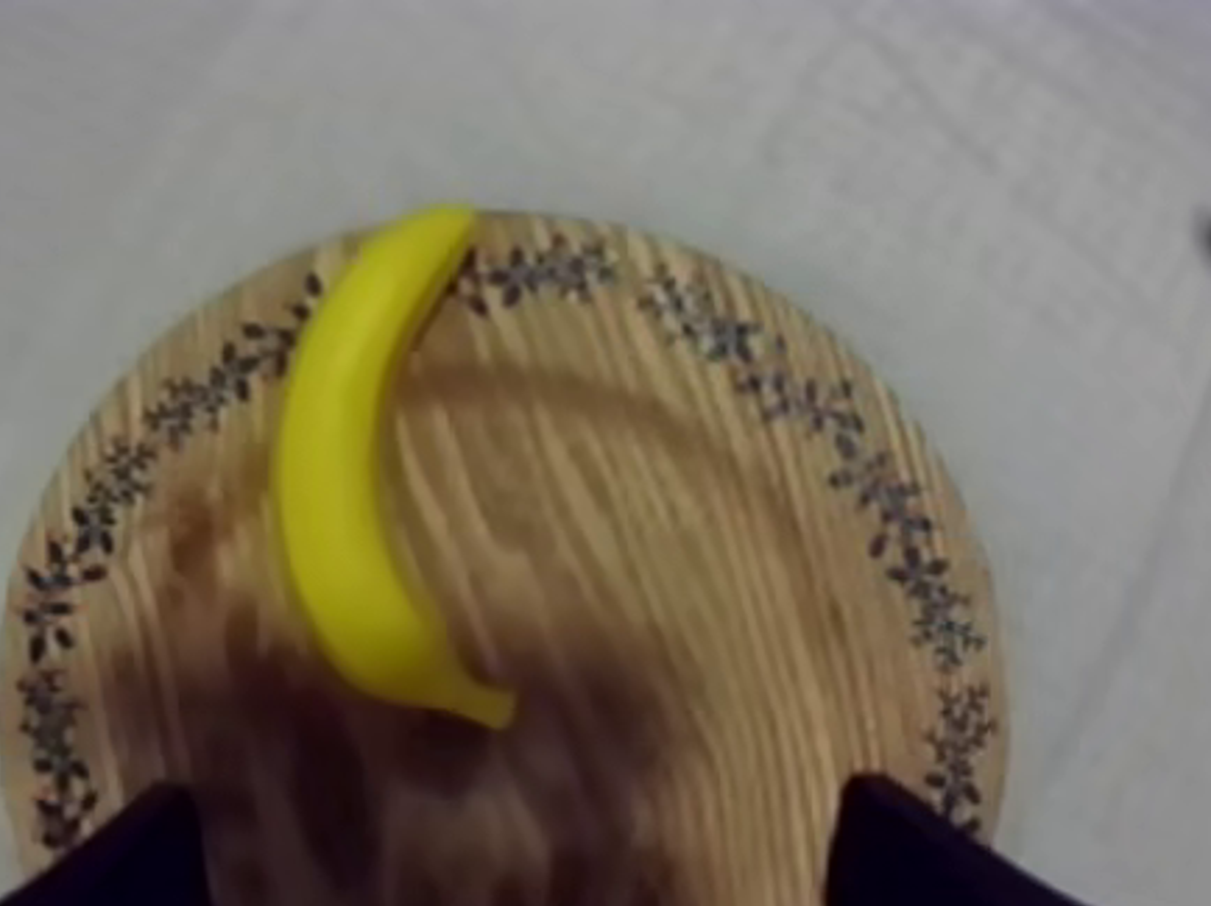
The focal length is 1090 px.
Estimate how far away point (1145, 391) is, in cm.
32.4
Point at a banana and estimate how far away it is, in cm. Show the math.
Position in the image: (355, 472)
Edges: (364, 241), (401, 703)
Span in the image = √((401 − 364)² + (703 − 241)²) = 463 px
Physical span ≈ 14.1 cm
Distance = focal length × physical span / span in the image = 1090 × 14.1 / 463 = 33.2 cm
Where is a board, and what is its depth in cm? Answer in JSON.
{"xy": [757, 667], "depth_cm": 32.4}
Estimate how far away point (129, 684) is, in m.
0.34
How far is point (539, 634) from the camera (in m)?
0.33
